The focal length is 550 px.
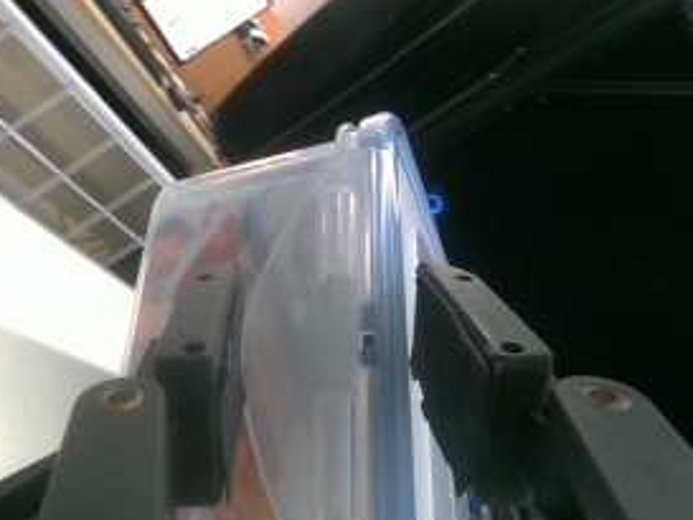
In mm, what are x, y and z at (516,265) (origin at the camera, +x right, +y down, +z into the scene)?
(408, 13, 1408)

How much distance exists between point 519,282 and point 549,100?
1.570 feet

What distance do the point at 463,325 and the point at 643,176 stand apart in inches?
55.73

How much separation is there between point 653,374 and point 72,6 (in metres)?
1.488

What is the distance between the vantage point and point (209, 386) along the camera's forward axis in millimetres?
80

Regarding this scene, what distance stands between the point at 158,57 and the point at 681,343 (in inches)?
62.41

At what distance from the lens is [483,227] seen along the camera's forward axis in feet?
4.839

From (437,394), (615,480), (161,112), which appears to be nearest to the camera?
(615,480)

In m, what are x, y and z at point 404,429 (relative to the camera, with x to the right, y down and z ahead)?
(0.010, 0.031, 0.100)

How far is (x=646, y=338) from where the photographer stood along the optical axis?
1.247m

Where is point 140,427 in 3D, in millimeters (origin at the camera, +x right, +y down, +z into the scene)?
(-26, 21, 67)

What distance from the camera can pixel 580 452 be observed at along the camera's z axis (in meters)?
0.070

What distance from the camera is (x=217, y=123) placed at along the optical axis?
213.5 cm

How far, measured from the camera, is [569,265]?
53.40 inches

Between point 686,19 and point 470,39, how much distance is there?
1.529 feet

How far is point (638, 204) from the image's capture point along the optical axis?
4.357 feet

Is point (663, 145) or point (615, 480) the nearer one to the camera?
point (615, 480)

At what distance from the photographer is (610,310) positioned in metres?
1.292

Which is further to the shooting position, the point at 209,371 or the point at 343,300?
the point at 343,300

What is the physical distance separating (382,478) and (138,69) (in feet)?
5.022

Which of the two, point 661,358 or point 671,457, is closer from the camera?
point 671,457

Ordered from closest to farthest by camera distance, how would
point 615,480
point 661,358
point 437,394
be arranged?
point 615,480 < point 437,394 < point 661,358

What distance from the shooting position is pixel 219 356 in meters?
0.085
